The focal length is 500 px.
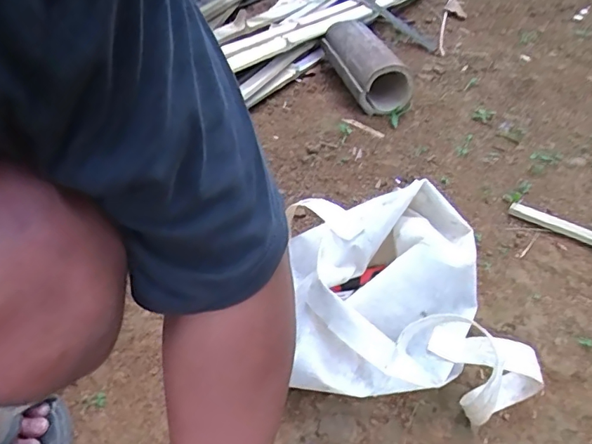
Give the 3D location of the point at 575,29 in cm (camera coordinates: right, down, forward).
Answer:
(84.0, -57.9, 150.9)

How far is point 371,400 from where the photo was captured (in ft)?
1.67

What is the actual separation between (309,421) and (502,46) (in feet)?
3.96

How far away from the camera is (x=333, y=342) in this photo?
0.48 metres

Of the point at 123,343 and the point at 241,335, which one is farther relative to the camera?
the point at 123,343

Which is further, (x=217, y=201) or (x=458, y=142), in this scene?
(x=458, y=142)

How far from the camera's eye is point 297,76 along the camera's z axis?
3.467 ft

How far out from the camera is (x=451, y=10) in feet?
4.95

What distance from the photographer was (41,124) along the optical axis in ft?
0.55

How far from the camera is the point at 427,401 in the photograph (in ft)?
1.67

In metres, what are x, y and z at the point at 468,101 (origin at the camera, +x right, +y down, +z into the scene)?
(0.348, -0.244, 1.016)

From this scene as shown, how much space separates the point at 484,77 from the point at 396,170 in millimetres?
492

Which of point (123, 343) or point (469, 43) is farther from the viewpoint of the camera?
point (469, 43)

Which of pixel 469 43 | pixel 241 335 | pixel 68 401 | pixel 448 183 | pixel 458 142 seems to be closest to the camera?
pixel 241 335

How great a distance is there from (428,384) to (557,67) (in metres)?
1.02

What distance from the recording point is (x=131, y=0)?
16.8 cm

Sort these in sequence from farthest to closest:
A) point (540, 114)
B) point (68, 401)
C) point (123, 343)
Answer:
1. point (540, 114)
2. point (123, 343)
3. point (68, 401)

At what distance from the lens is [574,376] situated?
54.0 centimetres

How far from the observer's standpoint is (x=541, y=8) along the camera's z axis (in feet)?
5.48

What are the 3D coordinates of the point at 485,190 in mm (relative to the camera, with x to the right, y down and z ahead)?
(288, -48, 763)

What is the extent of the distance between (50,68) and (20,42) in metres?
0.01

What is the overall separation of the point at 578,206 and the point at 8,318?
0.78m

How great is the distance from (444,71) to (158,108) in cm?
107.0
